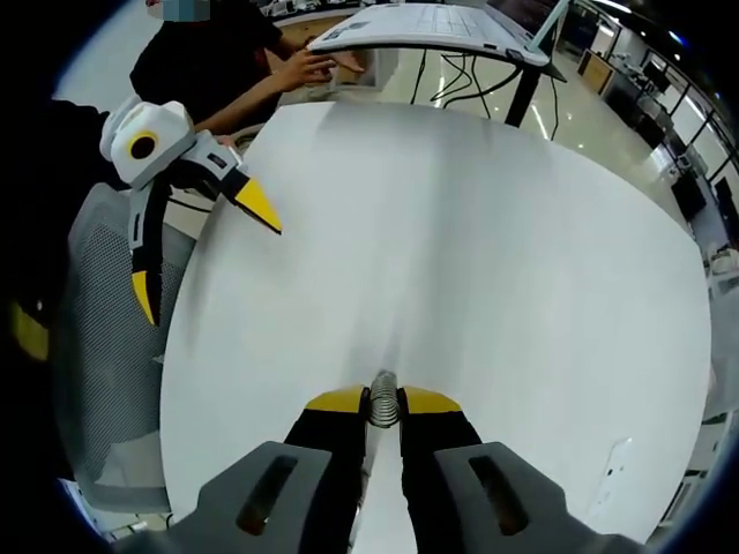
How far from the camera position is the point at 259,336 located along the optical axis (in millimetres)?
208

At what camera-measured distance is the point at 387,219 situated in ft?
0.784

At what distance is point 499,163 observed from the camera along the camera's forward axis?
26.2 centimetres

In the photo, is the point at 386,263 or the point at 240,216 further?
the point at 240,216

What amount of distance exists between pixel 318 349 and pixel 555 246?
27.4 centimetres

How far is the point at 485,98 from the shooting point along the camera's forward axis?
4.757ft

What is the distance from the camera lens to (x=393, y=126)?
28.6 centimetres

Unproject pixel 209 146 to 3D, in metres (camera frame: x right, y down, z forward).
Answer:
(-0.155, -0.125, 0.157)

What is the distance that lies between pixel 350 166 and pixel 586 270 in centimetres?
30.9

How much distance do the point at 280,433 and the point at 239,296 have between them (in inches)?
5.54

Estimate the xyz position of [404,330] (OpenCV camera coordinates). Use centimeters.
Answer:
(2.2, 4.1, 20.5)

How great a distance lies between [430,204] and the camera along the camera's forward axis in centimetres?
24.3

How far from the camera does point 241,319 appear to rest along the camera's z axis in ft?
0.699

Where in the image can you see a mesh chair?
(98,382)

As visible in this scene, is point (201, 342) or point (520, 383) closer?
point (520, 383)

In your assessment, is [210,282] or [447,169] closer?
[210,282]

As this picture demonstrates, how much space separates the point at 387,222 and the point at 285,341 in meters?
0.150

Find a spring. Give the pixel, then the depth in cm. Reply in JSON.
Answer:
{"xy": [381, 398], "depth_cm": 10.7}

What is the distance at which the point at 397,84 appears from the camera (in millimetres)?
1504
